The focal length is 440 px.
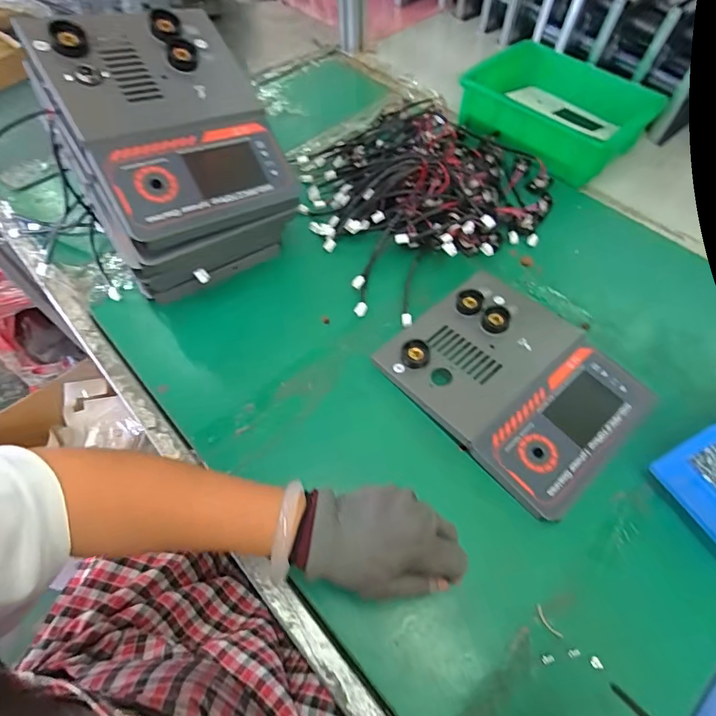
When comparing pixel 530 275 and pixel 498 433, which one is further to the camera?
pixel 530 275

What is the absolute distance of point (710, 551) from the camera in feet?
1.221

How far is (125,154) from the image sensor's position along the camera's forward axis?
0.391m

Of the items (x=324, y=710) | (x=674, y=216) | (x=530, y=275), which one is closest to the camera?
(x=324, y=710)

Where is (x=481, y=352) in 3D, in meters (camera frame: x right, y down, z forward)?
(0.127, -0.005, 0.452)

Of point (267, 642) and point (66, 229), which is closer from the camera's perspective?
point (267, 642)

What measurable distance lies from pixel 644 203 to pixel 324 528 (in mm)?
761

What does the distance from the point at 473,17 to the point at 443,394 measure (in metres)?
0.908

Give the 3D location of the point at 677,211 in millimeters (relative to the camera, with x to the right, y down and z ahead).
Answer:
(527, -241, 721)

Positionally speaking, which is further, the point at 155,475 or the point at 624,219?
the point at 624,219

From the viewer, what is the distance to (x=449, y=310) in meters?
0.481

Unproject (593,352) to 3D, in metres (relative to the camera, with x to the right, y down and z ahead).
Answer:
(0.242, -0.006, 0.449)

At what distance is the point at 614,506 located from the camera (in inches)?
15.42

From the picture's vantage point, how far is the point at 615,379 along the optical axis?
1.432 feet

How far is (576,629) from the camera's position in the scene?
341 mm

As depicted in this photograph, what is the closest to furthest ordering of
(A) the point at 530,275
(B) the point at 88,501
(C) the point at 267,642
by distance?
(B) the point at 88,501
(C) the point at 267,642
(A) the point at 530,275

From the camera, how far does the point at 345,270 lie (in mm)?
533

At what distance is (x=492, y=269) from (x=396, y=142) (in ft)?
0.784

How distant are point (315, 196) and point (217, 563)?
1.633 ft

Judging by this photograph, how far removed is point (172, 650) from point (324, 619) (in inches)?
6.84

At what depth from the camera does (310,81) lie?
2.584ft

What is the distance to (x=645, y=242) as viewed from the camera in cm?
55.0

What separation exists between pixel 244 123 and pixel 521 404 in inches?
15.53
